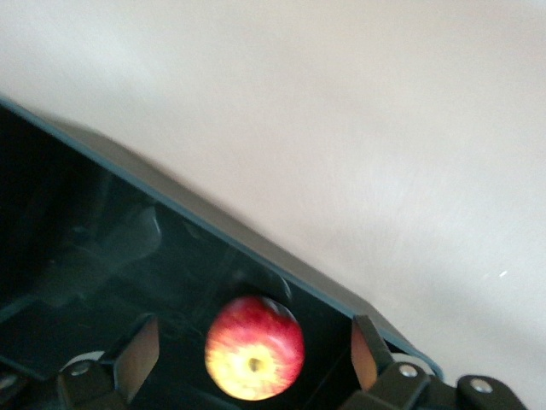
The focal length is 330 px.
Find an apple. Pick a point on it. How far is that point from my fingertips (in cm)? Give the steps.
Where the fingertips would meet: pixel (255, 333), depth ~ 16.4 cm
Apple: pixel (255, 348), depth ~ 23.5 cm
Ahead = object depth - fingertip depth = 23.5 - 16.4 = 7.1 cm
Right of the fingertips ~ -0.4 cm
Down from the fingertips ~ 3.7 cm
Straight-line distance = sqrt(ahead**2 + right**2 + down**2) = sqrt(7.1**2 + (-0.4)**2 + 3.7**2) = 8.0 cm
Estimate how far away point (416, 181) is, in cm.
28.5
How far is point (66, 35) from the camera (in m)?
0.256
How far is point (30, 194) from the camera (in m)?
0.259
